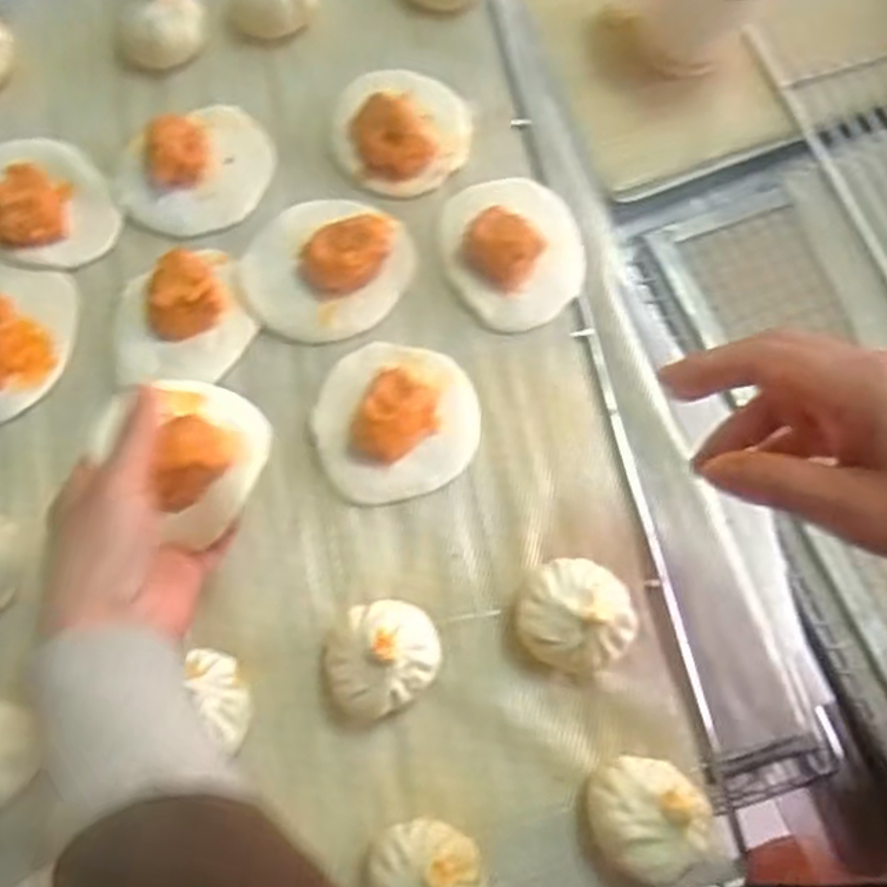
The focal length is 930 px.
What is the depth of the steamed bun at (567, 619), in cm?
46.6
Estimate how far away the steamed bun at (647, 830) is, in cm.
43.5
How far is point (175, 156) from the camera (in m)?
0.534
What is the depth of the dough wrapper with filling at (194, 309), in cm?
52.3
